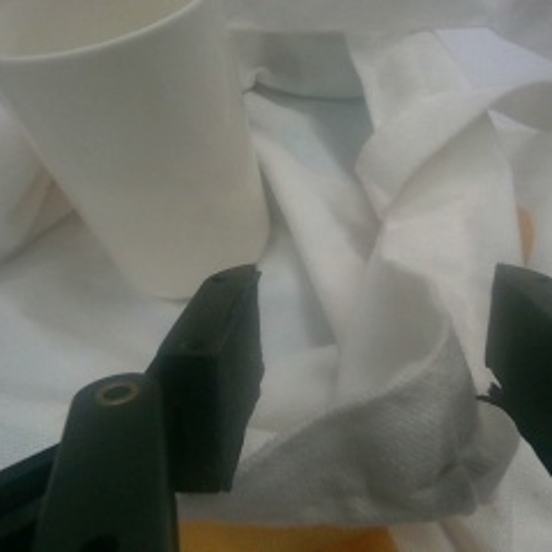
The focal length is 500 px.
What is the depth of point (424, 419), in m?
0.093
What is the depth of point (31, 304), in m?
0.190
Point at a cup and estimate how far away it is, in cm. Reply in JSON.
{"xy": [109, 72], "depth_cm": 11.8}
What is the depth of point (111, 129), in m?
0.130
